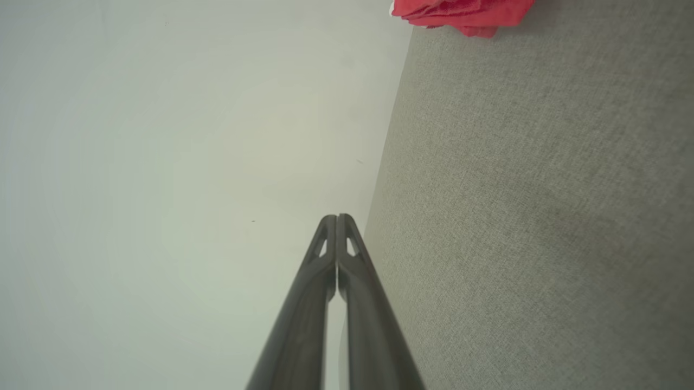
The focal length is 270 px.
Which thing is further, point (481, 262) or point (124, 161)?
point (124, 161)

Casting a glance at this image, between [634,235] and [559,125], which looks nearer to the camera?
[634,235]

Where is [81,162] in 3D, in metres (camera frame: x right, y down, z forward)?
(-0.493, -0.099, 0.473)

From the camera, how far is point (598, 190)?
4.78 inches

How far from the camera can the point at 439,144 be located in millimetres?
259

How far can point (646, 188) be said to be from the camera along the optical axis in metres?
0.104

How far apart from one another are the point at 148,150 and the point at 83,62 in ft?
0.542

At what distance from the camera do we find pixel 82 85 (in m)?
0.430

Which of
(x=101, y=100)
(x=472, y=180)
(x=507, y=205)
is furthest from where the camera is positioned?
(x=101, y=100)

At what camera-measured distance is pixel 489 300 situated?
0.179m

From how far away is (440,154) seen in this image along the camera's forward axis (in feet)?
0.845

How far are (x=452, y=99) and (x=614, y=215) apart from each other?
0.554 ft

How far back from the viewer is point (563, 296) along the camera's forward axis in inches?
5.28

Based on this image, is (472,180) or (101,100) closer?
(472,180)

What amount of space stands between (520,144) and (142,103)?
0.575 m

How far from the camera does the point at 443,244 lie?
0.237 m

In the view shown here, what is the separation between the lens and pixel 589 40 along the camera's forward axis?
0.416ft

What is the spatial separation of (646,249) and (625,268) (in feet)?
0.038

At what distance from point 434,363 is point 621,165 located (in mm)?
201

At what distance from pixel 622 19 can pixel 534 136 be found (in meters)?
0.063

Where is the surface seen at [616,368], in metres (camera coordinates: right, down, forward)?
(0.118, 0.067, 0.110)

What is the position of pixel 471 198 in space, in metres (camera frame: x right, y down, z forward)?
(0.096, -0.014, 0.205)

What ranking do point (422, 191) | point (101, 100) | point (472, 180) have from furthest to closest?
point (101, 100)
point (422, 191)
point (472, 180)
